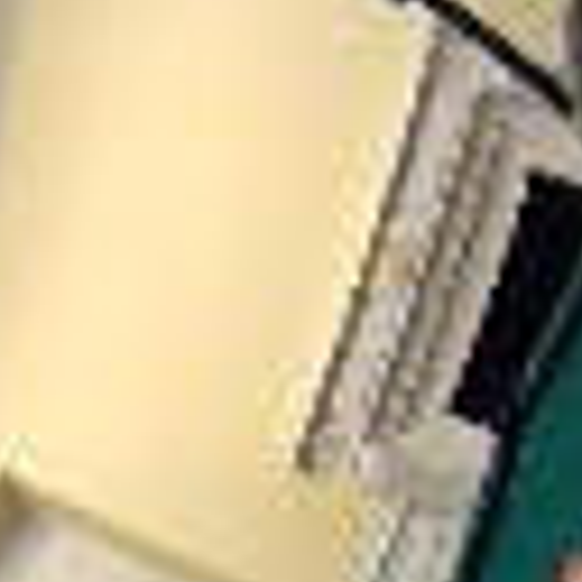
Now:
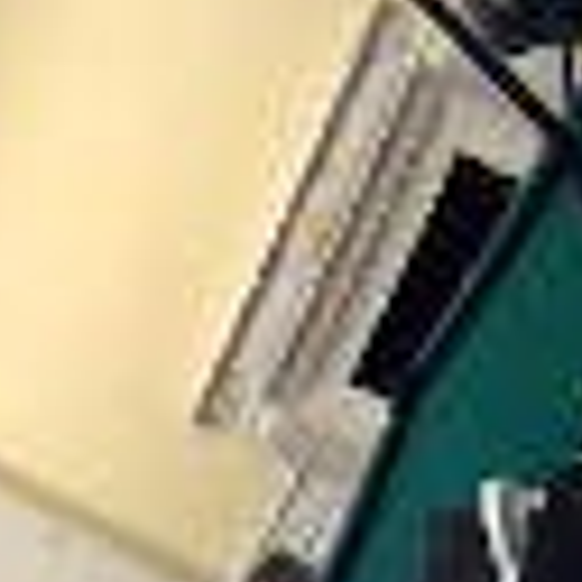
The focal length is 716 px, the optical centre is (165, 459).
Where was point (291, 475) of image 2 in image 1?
[395, 514]
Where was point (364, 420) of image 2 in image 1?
[466, 450]
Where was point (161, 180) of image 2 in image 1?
[240, 228]
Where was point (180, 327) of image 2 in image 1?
[274, 374]
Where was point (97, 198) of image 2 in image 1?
[178, 252]
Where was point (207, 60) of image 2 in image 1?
[273, 105]
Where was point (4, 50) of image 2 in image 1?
[73, 116]
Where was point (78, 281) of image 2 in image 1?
[167, 336]
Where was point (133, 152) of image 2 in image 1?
[210, 204]
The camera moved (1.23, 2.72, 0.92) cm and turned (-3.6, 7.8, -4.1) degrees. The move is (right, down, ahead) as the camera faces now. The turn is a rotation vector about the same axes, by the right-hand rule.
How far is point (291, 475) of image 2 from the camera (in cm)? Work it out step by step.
In image 1: (395, 514)
Lens distortion: too large to triangulate
Estimated depth ≈ 332.2 cm
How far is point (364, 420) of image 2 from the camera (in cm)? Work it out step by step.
In image 1: (466, 450)
Lens distortion: too large to triangulate
Estimated depth ≈ 309.1 cm
